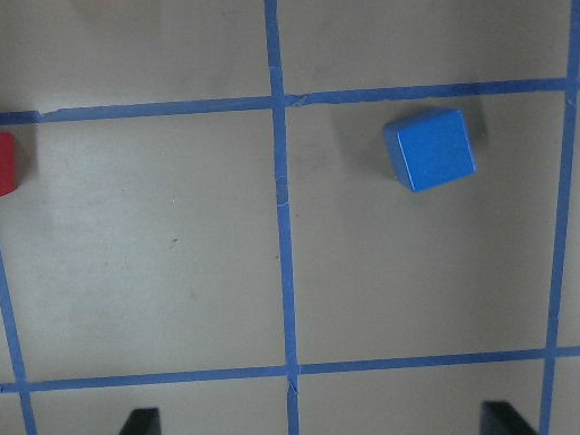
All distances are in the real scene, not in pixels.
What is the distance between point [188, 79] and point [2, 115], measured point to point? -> 152 millimetres.
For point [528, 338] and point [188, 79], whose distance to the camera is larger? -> Point [528, 338].
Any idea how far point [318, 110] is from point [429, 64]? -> 95 millimetres.
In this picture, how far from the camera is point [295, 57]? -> 414 millimetres.
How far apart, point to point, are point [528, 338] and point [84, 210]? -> 411 millimetres.
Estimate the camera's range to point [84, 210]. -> 437 millimetres.
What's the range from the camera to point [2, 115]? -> 416 millimetres.
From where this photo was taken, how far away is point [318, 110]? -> 424 millimetres.
